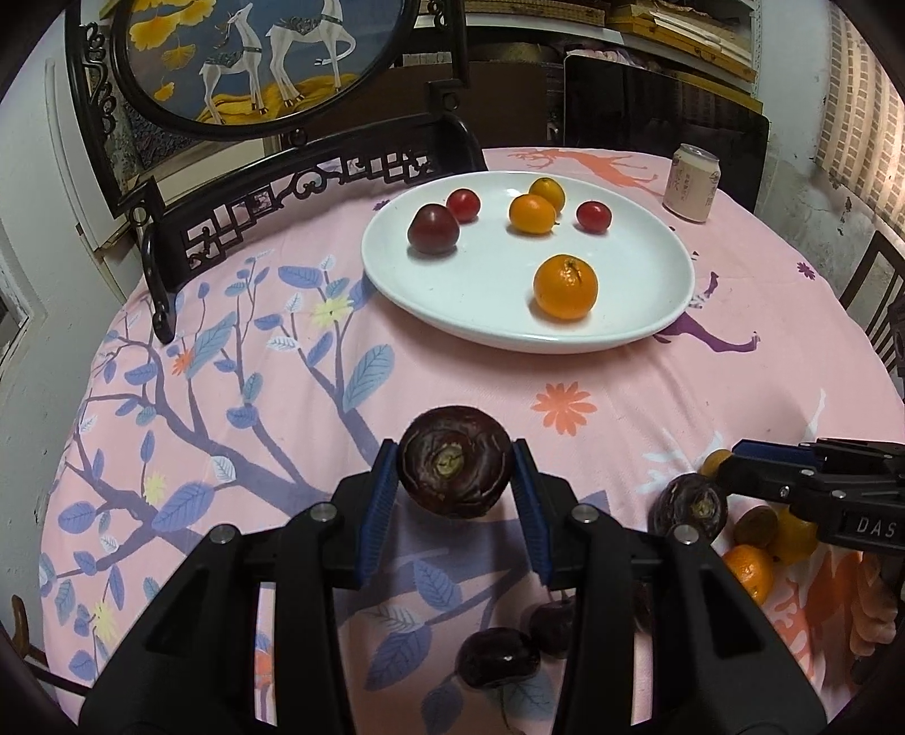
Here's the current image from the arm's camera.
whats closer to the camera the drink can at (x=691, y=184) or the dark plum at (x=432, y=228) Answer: The dark plum.
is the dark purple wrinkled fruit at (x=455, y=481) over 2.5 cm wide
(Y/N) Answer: Y.
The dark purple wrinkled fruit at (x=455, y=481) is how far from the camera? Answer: Roughly 0.107 m.
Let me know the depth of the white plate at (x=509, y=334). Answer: Roughly 0.166 m.
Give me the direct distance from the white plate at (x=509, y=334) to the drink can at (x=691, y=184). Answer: Roughly 0.347 m.
